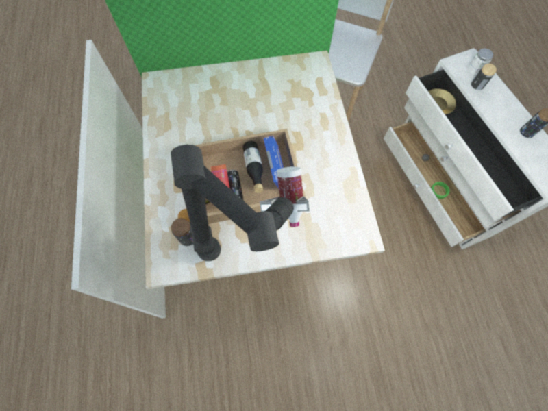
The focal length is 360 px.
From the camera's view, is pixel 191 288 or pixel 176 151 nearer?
pixel 176 151

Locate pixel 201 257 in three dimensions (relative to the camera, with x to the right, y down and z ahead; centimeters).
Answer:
(-25.3, 18.2, 123.3)

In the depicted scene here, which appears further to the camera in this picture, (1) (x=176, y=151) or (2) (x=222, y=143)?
(2) (x=222, y=143)

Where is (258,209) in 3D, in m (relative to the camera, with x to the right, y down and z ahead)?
(-0.056, 0.014, 1.286)

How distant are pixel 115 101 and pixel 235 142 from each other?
64.8cm

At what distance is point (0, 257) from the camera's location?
201.8 cm

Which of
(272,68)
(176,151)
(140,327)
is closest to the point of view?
(176,151)

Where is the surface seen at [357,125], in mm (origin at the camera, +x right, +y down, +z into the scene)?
(560, -532, 2369)

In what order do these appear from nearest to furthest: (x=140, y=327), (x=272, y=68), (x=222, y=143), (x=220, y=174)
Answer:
(x=220, y=174) → (x=222, y=143) → (x=272, y=68) → (x=140, y=327)

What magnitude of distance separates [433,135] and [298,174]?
1102mm

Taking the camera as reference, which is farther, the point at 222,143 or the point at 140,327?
the point at 140,327

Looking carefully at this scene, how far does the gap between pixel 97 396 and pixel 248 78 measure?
1696mm

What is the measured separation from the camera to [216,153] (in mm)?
1426

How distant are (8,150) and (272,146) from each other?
196.9 cm

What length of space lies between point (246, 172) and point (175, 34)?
0.632 metres

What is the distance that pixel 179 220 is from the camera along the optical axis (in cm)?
118.8

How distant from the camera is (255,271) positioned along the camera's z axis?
4.131ft

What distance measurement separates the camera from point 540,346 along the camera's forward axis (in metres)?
1.843

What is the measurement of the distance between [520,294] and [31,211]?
284.1 cm

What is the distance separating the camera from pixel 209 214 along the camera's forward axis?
1248mm

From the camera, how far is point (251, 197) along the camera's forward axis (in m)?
1.352

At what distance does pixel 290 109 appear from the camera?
151.4 cm

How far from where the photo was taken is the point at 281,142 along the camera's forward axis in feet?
4.745
